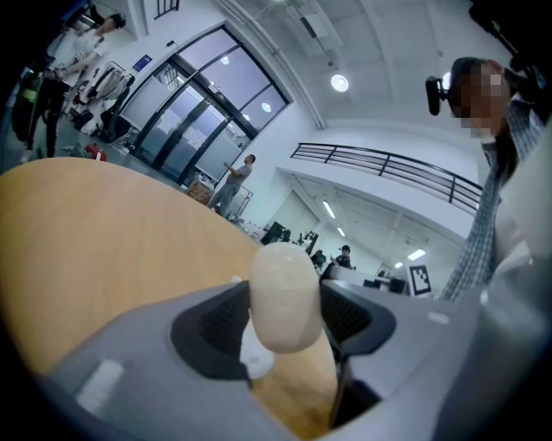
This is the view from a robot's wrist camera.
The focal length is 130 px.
Compute the depth of the spot at pixel (297,231) in camera coordinates. Roughly is fine. Use a full sentence. Answer: The distance from the camera to the spot at pixel (297,231) is 18 feet.
distance the spot at pixel (217,141) and the spot at pixel (240,114)
Roughly is fine. Reply in plain English. Answer: Straight-line distance, the spot at pixel (217,141) to the spot at pixel (240,114): 3 feet.
So how far away from us is the spot at pixel (240,114) in this picture? Roughly is fine. Use a full sentence. Answer: The camera sees the spot at pixel (240,114) at a depth of 9 feet.
What depth does the camera see the spot at pixel (239,130) at? Roughly is fine. Use a full sentence. Answer: From the lens, the spot at pixel (239,130) is about 10 feet away.
Depth-wise, the spot at pixel (344,220) or the spot at pixel (217,141): which comes first? Use a full sentence. Answer: Of the spot at pixel (344,220) and the spot at pixel (217,141), the camera is closer to the spot at pixel (217,141).
Can you tell how far the spot at pixel (223,138) is from the camera? Roughly is fine. Use a full sentence. Answer: Judging by eye, the spot at pixel (223,138) is 9 feet from the camera.
How far into the scene is the spot at pixel (325,198), counting from the camera? Roughly is fine. Use a full sentence. Answer: The range from the camera to the spot at pixel (325,198) is 13 feet.
Not the pixel distance, the real one: how far is the spot at pixel (344,220) from the spot at pixel (325,198)? Roughly is fine. Use a full sentence. Answer: Taking depth into account, the spot at pixel (344,220) and the spot at pixel (325,198) are 4 feet apart.
